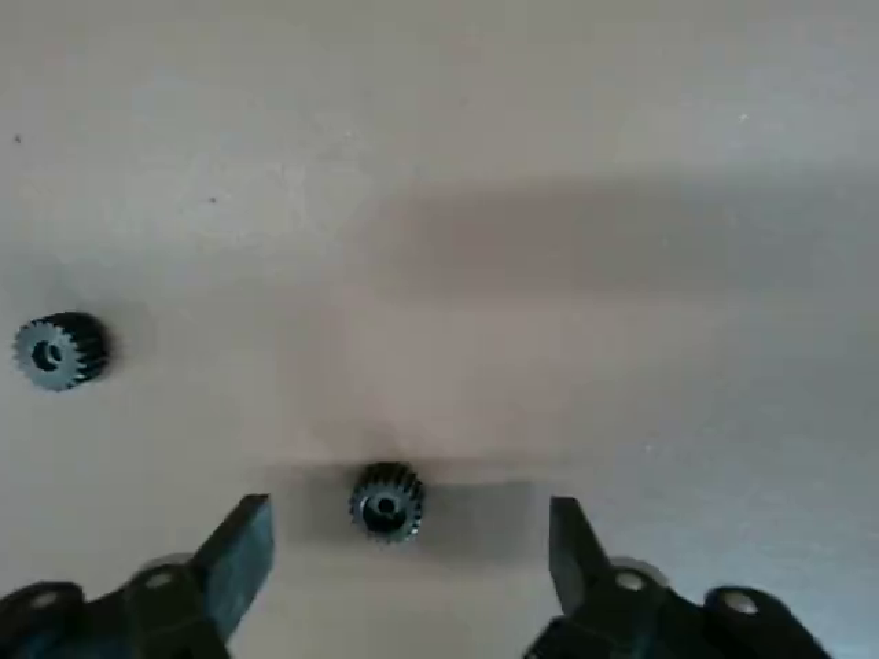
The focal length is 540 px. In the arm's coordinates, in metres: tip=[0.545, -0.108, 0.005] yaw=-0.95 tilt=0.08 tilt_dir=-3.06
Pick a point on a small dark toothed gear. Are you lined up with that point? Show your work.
Small dark toothed gear: at (62, 349)
Going straight down, the gripper lands at: (413, 509)
Gap right in the image ≈ -0.099 m
Gap up in the image ≈ 0.047 m
Image right, in the arm's axes = (cos(yaw), sin(yaw)) = (cos(-0.95), sin(-0.95)) = (0.582, -0.813)
Image up, in the arm's axes = (-sin(yaw), cos(yaw)) = (0.813, 0.582)
Move = gap right × image right + gap up × image up = -0.099 × (0.582, -0.813) + 0.047 × (0.813, 0.582) = (-0.019, 0.108) m
Target = tip + move = (0.545, -0.108) + (-0.019, 0.108) = (0.526, 0.000) m
Length of the move = √((-0.019)² + 0.108²) = 0.110 m
Lined up (within 0.02 m)? 0.110 ≥ 0.02, so no
